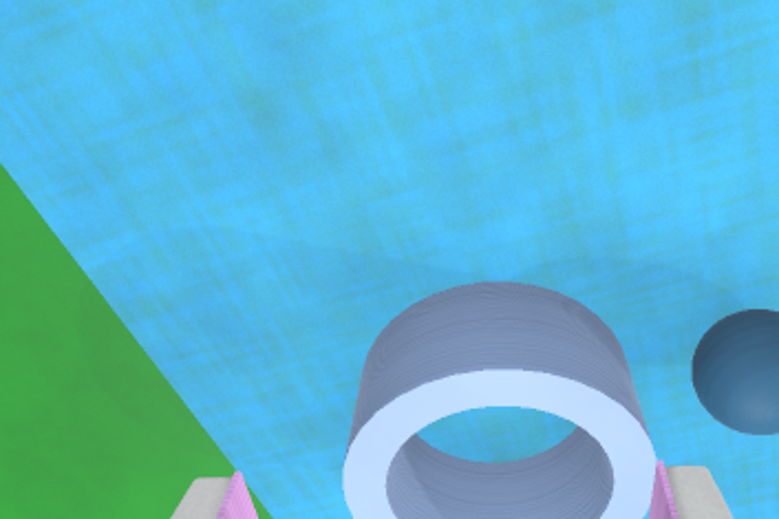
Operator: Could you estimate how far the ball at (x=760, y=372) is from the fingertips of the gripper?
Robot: 14.2 centimeters.
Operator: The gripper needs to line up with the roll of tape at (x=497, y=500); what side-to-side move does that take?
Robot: Right: 1.2 centimeters.
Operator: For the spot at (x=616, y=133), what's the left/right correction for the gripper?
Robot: Right: 4.4 centimeters.
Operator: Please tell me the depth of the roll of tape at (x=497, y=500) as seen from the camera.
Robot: 27.2 centimeters.
